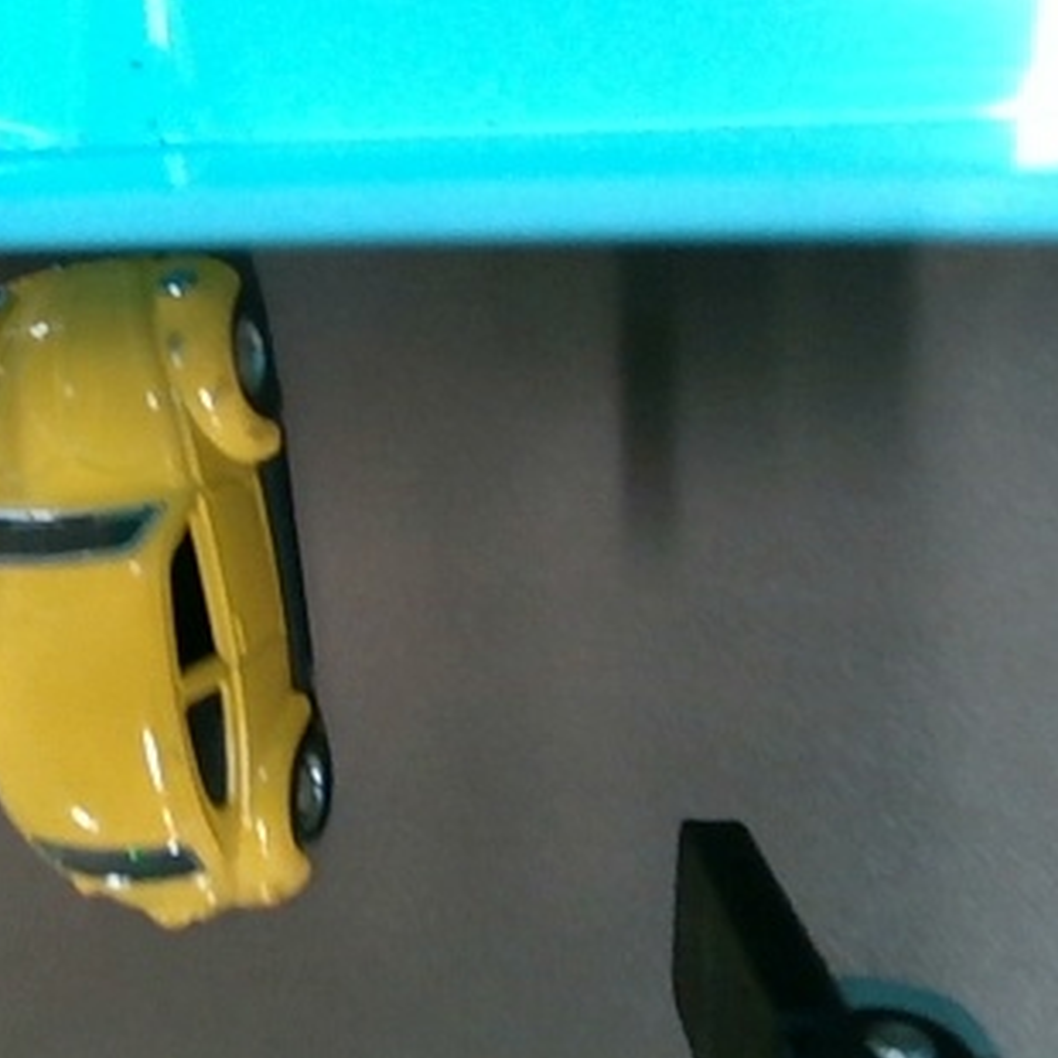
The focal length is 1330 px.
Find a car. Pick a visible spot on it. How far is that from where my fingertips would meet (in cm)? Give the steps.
Where the fingertips would meet: at (289, 893), depth: about 16.4 cm
Car: at (138, 660), depth: about 18.6 cm
Ahead = object depth - fingertip depth = 18.6 - 16.4 = 2.2 cm
Right of the fingertips: about -2.3 cm
Down from the fingertips: about -2.5 cm
Straight-line distance = sqrt(ahead^2 + right^2 + down^2) = sqrt(2.2^2 + (-2.3)^2 + (-2.5)^2) = 4.0 cm
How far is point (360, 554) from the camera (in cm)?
21.5
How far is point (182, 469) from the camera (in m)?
0.193
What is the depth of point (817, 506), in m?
0.191
